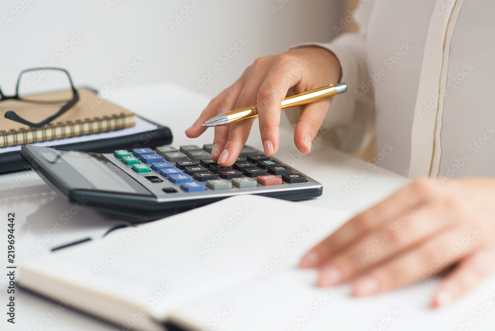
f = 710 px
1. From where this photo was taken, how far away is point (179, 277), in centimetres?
33.0 cm
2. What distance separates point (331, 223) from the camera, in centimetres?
38.1 cm
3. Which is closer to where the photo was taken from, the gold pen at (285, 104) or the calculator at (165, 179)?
The calculator
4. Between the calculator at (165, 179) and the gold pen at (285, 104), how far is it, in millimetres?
125 mm
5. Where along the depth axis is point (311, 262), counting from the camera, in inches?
13.5 in
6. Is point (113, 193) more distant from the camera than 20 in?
No
